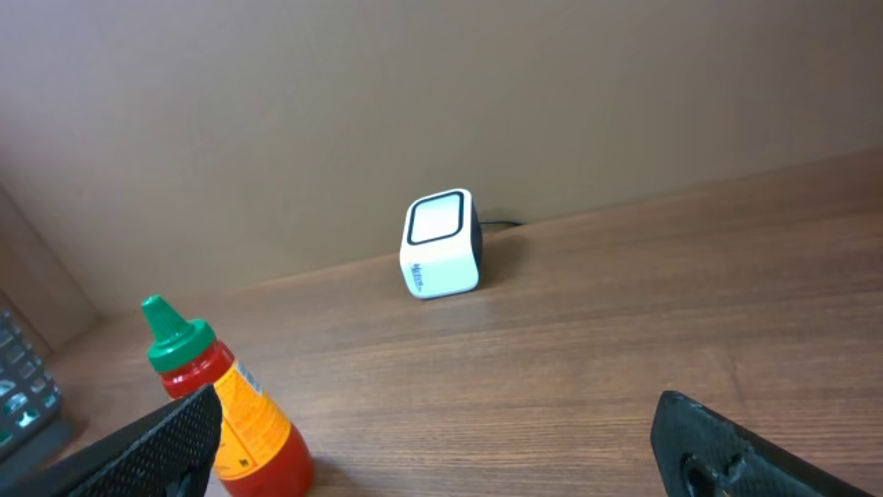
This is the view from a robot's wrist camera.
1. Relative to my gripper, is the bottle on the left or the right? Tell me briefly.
Should be left.
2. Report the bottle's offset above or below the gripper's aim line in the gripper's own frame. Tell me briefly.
Roughly 19.6 cm down.
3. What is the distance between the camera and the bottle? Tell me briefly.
About 30.9 cm from the camera.
